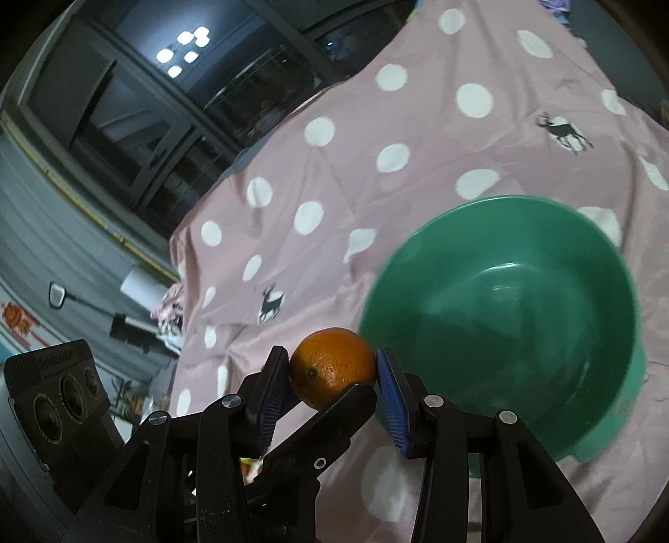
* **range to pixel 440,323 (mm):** 210
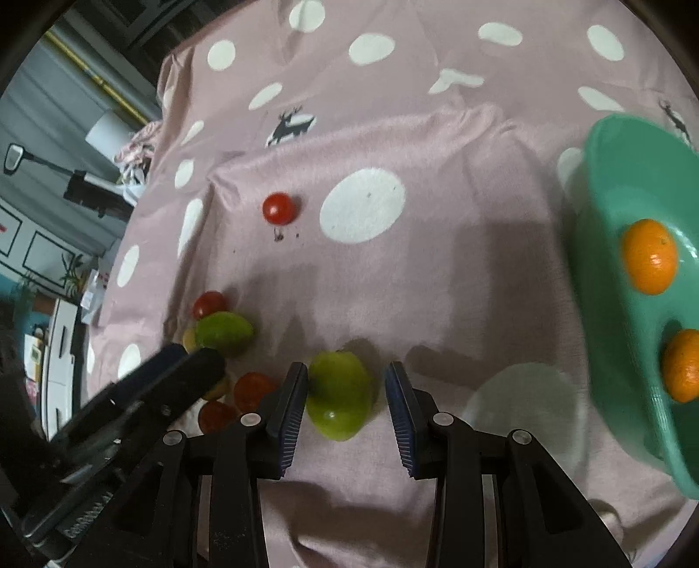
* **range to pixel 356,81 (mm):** 257
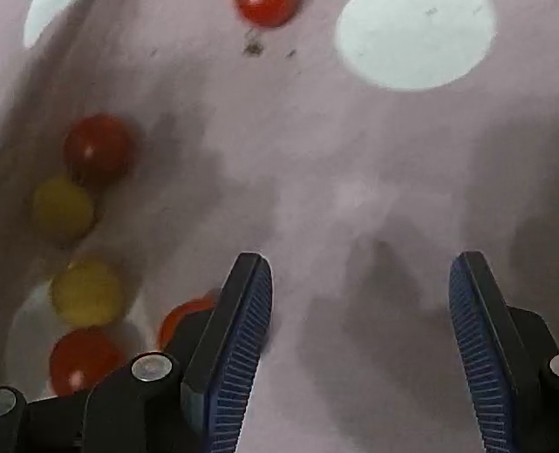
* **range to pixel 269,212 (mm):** 191
